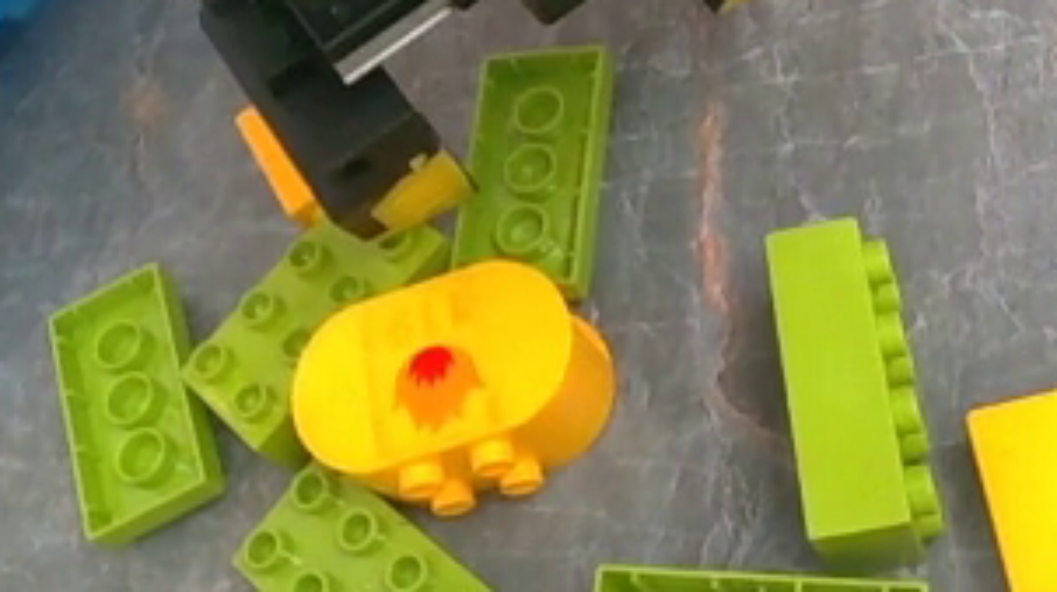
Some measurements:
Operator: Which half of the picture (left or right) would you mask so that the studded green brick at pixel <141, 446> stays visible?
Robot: right
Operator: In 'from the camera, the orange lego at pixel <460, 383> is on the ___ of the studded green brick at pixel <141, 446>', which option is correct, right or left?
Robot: right
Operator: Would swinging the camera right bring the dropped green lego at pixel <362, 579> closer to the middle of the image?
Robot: no
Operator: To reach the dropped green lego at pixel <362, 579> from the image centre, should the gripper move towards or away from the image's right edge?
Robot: away from
